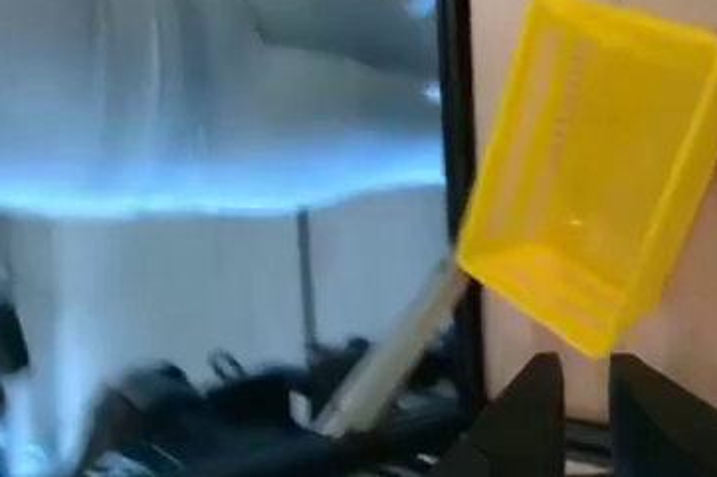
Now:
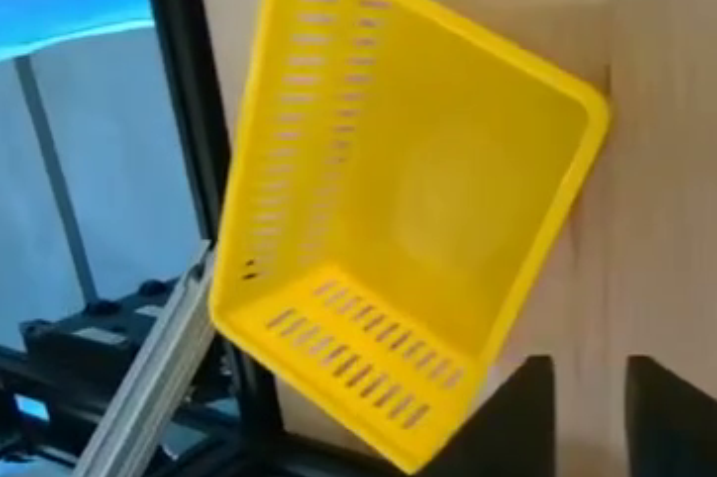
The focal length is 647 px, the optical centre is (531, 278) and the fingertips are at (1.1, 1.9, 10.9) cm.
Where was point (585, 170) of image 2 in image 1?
out of view
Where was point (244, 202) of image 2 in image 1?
[489, 184]
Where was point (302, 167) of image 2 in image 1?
[528, 164]
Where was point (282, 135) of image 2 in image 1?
[518, 138]
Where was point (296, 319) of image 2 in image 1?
[516, 268]
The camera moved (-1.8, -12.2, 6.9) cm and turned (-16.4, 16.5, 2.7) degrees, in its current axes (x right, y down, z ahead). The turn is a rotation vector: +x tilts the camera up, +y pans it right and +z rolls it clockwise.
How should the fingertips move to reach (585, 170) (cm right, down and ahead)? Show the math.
Match in image 1: out of view, so can't triangulate
Estimated depth ~ 18.3 cm
Right of the camera = (x - centre x) * depth / focal length = (585 - 531) * 18.3 / 647 = 1.5 cm
Down from the camera = (y - centre y) * depth / focal length = (170 - 278) * 18.3 / 647 = -3.1 cm
Offset = (right, down, depth) - fingertips = (1.5, -3.1, 18.3) - (1.1, 1.9, 10.9) = (0.4, -5.0, 7.4) cm
Between the fingers? no
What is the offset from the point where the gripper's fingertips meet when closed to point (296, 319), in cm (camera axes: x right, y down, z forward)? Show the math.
Match in image 1: (516, 268)
Lens distortion: small
Without the rotation = (516, 268) rotated by (16.4, -16.5, -2.7) degrees = (311, 75)
Disparity in y = 75 - 319 = -244 px
Pixels from centre = 75 - 278 = -203 px
Depth = (focal length * move down - pixels from centre * move ahead) / disparity = (647 * (-12.2) - (-203) * 6.9) / (-244) = (-7893.4 - (-1400.7)) / (-244) = -6492.7 / (-244) = 26.6 cm
Right of the camera = (x - centre x) * depth / focal length = (296 - 531) * 26.6 / 647 = -9.7 cm
Down from the camera = (y - centre y) * depth / focal length = (319 - 278) * 26.6 / 647 = 1.7 cm
Offset = (right, down, depth) - fingertips = (-9.7, 1.7, 26.6) - (1.1, 1.9, 10.9) = (-10.8, -0.2, 15.7) cm
Between the fingers? no
